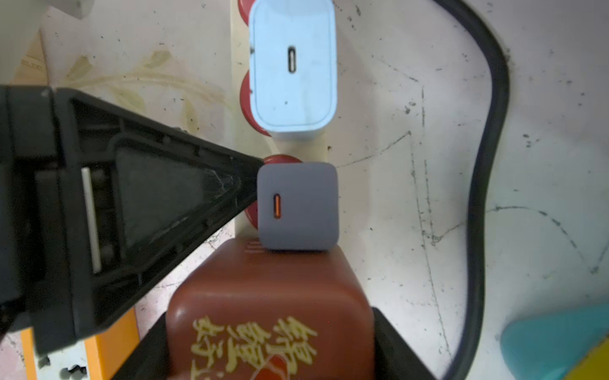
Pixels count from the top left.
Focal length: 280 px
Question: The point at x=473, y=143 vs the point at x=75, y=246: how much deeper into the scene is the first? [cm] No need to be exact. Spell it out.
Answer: Nine centimetres.

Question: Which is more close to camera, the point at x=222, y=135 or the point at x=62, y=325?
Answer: The point at x=62, y=325.

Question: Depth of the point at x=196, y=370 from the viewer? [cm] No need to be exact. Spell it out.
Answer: Seven centimetres.

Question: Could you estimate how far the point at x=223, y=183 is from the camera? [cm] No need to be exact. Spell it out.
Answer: Twelve centimetres.

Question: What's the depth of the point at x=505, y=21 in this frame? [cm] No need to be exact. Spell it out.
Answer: Fifteen centimetres.

